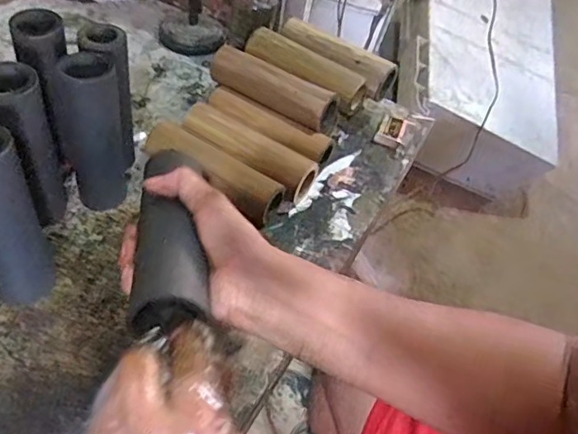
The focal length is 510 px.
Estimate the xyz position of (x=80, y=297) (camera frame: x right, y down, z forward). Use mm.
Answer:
(-211, 81, 504)

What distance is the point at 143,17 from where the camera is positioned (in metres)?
0.840

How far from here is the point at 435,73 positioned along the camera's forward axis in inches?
42.12

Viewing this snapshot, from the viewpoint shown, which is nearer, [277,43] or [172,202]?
[172,202]

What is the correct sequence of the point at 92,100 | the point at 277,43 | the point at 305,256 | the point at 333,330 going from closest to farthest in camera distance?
1. the point at 333,330
2. the point at 92,100
3. the point at 305,256
4. the point at 277,43

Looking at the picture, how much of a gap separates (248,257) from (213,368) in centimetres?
9.0

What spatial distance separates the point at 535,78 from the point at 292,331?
1.058 m

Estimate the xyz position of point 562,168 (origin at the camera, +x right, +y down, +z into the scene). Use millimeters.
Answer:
(689, -125, 1338)

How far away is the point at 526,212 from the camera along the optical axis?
1278 millimetres

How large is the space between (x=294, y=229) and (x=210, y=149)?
5.51 inches

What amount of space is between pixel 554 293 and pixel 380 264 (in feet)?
1.278

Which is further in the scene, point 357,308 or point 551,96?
point 551,96

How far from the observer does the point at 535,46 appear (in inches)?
48.07

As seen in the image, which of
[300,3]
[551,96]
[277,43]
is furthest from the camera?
[551,96]

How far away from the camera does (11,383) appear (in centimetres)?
43.8

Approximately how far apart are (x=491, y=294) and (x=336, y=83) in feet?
2.346

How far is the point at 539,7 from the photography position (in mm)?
1274

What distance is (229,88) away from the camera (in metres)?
0.684

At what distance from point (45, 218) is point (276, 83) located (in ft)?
1.063

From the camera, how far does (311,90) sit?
0.650 meters

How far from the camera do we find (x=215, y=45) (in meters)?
0.808

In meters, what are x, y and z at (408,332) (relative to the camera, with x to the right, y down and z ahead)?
(0.080, 0.078, 0.354)

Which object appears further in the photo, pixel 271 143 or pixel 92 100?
pixel 271 143
